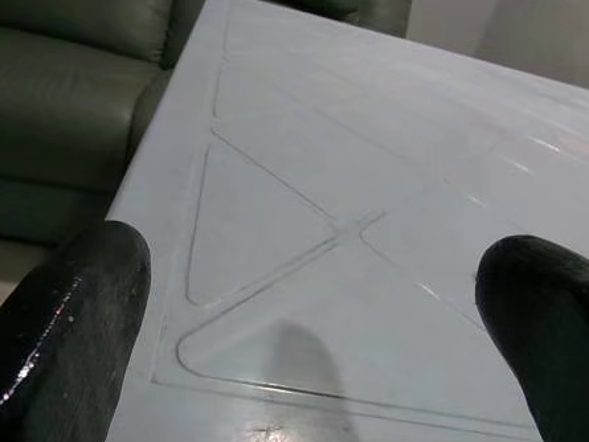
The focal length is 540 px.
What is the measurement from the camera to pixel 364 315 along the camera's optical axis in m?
0.194

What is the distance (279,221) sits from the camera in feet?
0.755

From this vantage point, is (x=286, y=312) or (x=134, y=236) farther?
(x=286, y=312)

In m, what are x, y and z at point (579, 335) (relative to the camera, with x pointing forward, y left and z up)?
(0.075, -0.039, -0.016)

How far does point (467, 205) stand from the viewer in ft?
1.007

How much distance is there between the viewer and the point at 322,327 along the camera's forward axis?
0.181 meters

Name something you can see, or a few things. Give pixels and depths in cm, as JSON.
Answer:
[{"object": "tabletop", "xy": [380, 168], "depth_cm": 31.7}]

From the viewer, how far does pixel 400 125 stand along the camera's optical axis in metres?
0.408

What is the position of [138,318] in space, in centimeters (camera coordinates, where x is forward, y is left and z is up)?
(9.7, 2.8, -1.8)

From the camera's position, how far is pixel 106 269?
81mm

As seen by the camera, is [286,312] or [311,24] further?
[311,24]

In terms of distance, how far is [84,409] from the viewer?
0.236 feet

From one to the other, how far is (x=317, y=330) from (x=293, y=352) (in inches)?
0.61

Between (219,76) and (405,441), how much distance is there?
0.307 meters

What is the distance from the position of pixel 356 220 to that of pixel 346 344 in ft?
0.277

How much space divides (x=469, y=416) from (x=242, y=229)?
0.106 meters

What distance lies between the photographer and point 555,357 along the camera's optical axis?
81 mm

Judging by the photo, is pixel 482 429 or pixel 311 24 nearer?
pixel 482 429
